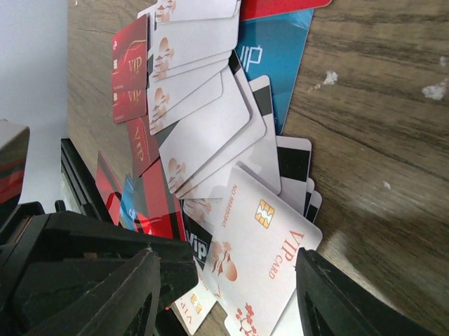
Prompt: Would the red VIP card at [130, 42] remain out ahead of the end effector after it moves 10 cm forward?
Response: Yes.

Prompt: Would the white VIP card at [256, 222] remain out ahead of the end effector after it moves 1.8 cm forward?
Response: Yes.

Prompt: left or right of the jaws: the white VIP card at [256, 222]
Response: The white VIP card at [256, 222] is positioned to the gripper's right.

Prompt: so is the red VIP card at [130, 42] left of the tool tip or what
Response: Yes.

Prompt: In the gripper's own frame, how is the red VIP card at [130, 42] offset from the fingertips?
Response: The hand-frame displacement from the fingertips to the red VIP card at [130, 42] is 8.2 cm left, 7.1 cm up and 17.9 cm forward.

